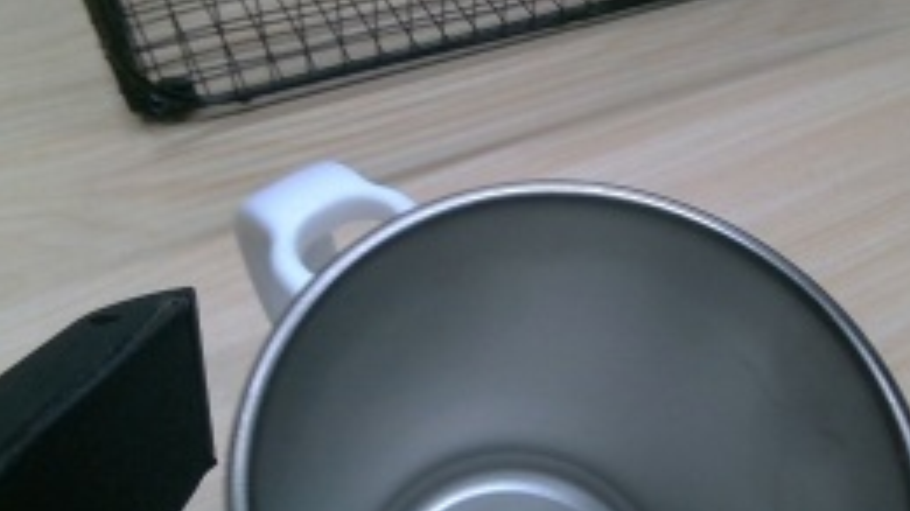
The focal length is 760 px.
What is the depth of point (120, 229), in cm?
23.4
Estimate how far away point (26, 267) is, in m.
0.223
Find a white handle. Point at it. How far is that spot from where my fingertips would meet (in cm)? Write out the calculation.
Where the fingertips would meet: pixel (572, 327), depth ≈ 11.4 cm
White handle: pixel (299, 211), depth ≈ 12.7 cm
Forward = object depth - fingertip depth = 12.7 - 11.4 = 1.3 cm
Right of the fingertips ≈ -4.4 cm
Down from the fingertips ≈ -1.8 cm
Straight-line distance = √(forward² + right² + down²) = √(1.3² + (-4.4)² + (-1.8)²) = 4.9 cm
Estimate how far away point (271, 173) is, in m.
0.253
